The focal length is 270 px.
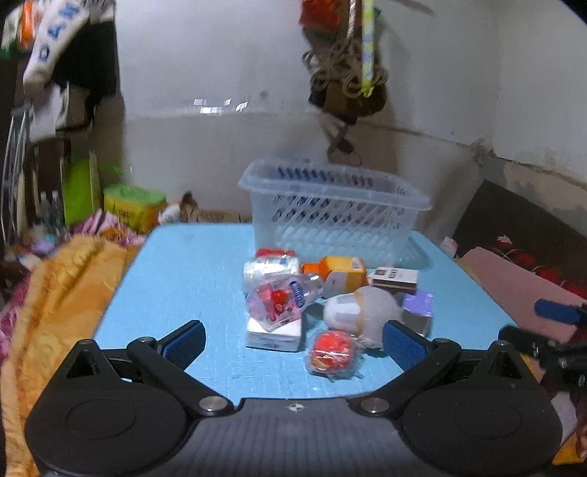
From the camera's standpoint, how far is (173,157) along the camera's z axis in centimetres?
102.5

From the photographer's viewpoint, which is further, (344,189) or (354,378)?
(344,189)

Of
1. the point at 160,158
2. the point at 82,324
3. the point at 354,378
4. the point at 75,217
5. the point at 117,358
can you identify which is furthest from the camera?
the point at 160,158

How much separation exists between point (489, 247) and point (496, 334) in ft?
3.17

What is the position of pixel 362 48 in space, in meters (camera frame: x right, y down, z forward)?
(0.217, -0.672, 0.653)

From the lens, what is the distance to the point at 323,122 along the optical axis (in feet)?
3.37

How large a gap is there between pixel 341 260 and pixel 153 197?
3.205 ft

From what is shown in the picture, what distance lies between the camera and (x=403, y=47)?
2.820ft

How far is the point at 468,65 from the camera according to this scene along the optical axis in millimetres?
885

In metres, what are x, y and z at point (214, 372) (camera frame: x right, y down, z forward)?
(-0.074, 0.104, 0.234)

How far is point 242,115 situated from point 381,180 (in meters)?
0.74

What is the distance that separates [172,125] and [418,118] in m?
1.08

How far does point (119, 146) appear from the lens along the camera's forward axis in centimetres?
95.3

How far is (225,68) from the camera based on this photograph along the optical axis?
2.873 feet

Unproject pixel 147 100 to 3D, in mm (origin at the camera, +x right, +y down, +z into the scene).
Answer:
(-618, -677, 885)

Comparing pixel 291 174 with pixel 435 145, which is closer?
pixel 291 174

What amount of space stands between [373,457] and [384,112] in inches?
49.16

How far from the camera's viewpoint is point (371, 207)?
36.0 cm

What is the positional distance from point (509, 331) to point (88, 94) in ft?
4.26

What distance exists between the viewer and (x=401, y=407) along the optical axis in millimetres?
57

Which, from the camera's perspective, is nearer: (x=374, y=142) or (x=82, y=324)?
(x=82, y=324)

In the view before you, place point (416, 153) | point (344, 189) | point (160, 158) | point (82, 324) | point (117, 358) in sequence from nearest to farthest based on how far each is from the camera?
1. point (117, 358)
2. point (344, 189)
3. point (82, 324)
4. point (160, 158)
5. point (416, 153)

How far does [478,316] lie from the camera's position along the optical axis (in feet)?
1.10
